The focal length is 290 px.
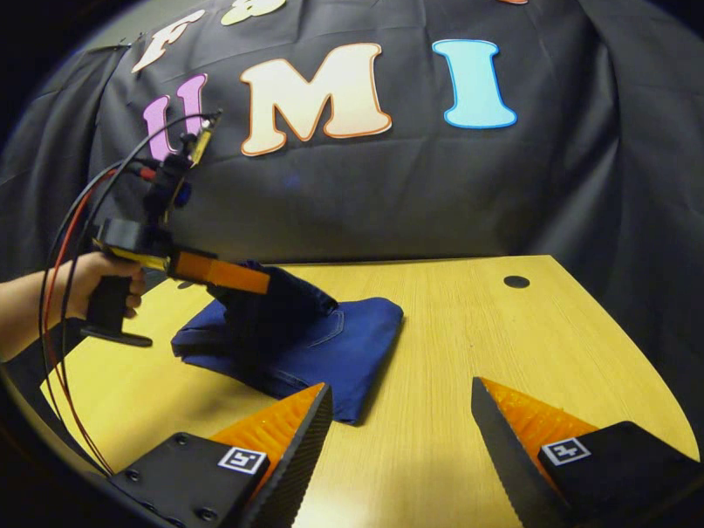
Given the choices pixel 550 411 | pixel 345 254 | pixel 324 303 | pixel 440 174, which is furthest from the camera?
pixel 345 254

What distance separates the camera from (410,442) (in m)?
0.227

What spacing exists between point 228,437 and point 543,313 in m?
0.491

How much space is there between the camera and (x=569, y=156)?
19.46 inches

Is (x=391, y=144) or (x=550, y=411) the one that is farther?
(x=391, y=144)

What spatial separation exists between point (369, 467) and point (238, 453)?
210mm

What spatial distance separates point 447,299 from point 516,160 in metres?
0.398

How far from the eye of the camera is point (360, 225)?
2.167 feet

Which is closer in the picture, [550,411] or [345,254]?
[550,411]

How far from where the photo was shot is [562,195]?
54.7 cm

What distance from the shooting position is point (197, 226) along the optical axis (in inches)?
28.96

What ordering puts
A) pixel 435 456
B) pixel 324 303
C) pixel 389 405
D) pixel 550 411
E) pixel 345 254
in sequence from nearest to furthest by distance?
pixel 550 411
pixel 435 456
pixel 389 405
pixel 324 303
pixel 345 254

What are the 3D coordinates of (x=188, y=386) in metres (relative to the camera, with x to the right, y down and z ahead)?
(-0.258, 0.203, 0.333)

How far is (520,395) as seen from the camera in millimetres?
100

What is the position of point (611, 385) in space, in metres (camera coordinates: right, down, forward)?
(0.322, 0.182, 0.206)

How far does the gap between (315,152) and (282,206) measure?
17.3 cm

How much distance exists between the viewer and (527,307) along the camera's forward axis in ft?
1.382

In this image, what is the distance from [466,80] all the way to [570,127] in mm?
302

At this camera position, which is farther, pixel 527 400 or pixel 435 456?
pixel 435 456

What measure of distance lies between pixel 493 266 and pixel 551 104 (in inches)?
19.73

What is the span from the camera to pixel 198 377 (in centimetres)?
35.2

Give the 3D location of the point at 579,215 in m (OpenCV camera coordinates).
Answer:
(0.601, -0.155, 0.554)

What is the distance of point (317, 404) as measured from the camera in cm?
11.9
